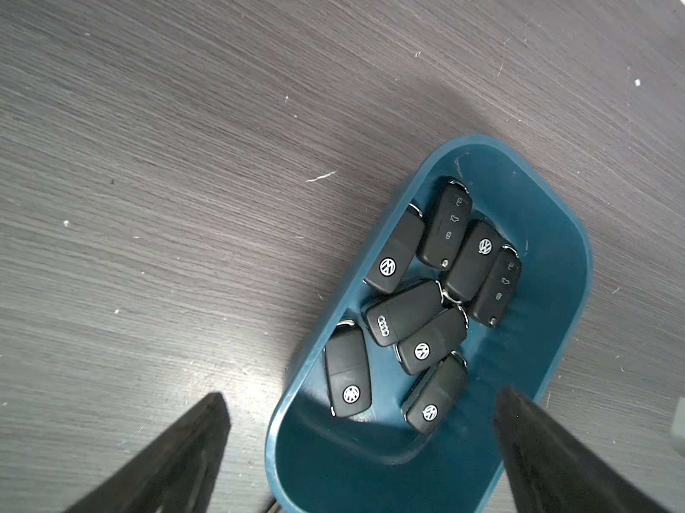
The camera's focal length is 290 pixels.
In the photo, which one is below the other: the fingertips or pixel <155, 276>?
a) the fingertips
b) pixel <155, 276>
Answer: a)
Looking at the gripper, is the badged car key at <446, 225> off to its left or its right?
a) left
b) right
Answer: b)
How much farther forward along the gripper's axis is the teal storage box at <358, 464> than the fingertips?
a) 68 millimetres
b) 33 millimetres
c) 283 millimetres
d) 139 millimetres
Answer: a)
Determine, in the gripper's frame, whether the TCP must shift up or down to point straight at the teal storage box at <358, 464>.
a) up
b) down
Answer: b)
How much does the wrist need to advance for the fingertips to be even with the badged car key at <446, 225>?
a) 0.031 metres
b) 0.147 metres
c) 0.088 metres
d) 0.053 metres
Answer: b)
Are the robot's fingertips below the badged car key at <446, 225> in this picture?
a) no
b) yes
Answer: b)
